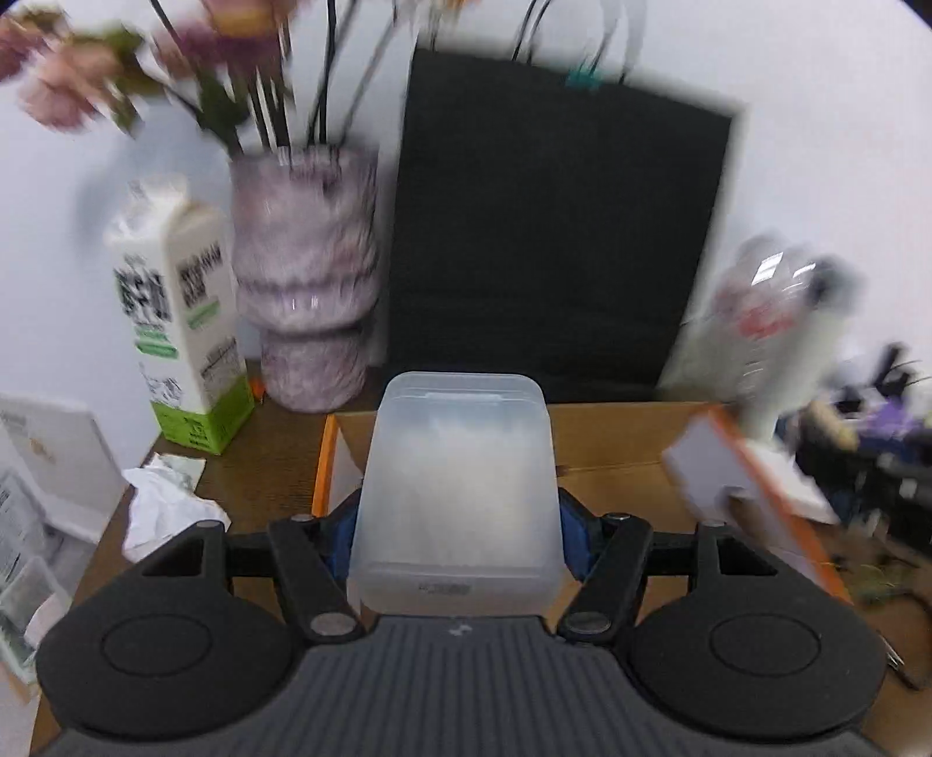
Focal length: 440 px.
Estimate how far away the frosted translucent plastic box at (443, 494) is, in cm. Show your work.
Physical size ≈ 5.7 cm
Opposite edges: (361, 492), (557, 498)
Size in pixels = sqrt((557 - 361)^2 + (498 - 492)^2) = 196 px
Distance from the camera = focal length * physical size / size in pixels = 440 * 5.7 / 196 = 12.8 cm
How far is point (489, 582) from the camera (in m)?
0.106
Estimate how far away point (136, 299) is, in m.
0.253
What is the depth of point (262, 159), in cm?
25.4
